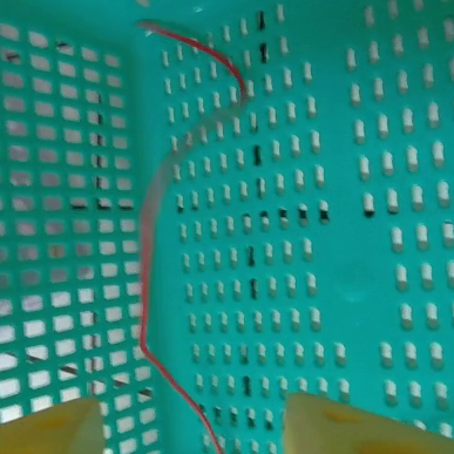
How far to the side of the end effector does the teal basket at pixel (x=19, y=197) lie, in inches? Reply in plain English.
Best guess: 2.8 in left.
What's the remaining forward stroke to the teal basket at pixel (x=19, y=197), in inches? Reply in plain English.
Roughly 4.6 in ahead of the tips.
